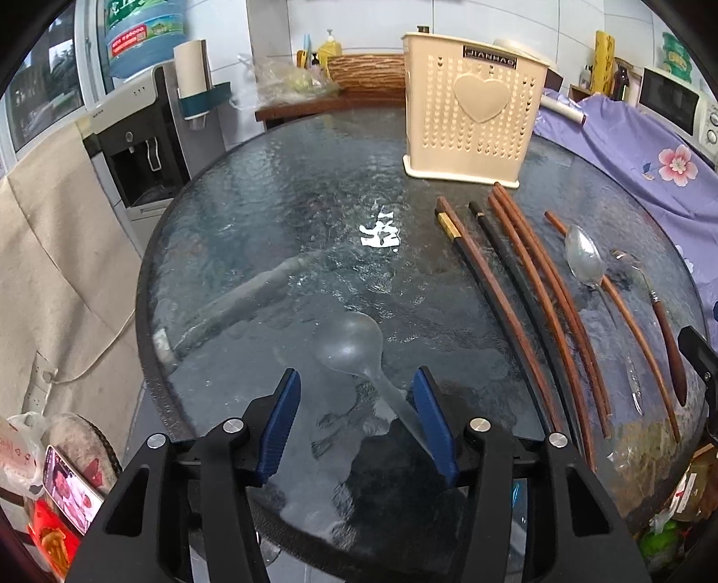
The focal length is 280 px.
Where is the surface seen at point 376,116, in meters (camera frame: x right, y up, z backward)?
(0.037, 0.376, -0.466)

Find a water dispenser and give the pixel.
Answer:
(134,148)

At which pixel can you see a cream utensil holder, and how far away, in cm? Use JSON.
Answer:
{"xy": [471, 120], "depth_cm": 20.8}

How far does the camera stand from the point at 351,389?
5.12 inches

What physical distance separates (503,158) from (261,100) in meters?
0.765

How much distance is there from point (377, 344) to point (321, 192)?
0.573 ft

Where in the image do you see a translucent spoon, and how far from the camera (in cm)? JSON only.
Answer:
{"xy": [352, 343], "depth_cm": 14.5}

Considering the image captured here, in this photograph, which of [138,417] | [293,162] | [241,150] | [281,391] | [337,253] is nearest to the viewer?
[281,391]

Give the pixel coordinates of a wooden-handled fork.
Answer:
(663,323)

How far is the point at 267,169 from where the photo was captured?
0.303 meters

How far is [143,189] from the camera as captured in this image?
25.74 inches

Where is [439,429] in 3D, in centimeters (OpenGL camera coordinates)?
(2.5, -4.0, -7.7)

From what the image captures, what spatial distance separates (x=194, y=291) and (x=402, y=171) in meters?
0.238

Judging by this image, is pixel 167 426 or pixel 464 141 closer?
pixel 167 426

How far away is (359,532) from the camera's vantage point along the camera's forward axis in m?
0.086

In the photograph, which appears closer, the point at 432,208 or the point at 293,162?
the point at 432,208

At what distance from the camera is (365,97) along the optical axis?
0.633m

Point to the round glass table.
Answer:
(269, 215)

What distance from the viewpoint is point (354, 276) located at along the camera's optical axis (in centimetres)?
17.8

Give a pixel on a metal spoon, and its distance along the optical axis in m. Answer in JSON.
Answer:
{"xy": [583, 265], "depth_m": 0.162}

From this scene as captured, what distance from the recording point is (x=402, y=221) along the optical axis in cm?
21.5

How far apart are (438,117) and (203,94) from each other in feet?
2.171

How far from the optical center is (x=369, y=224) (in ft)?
0.703
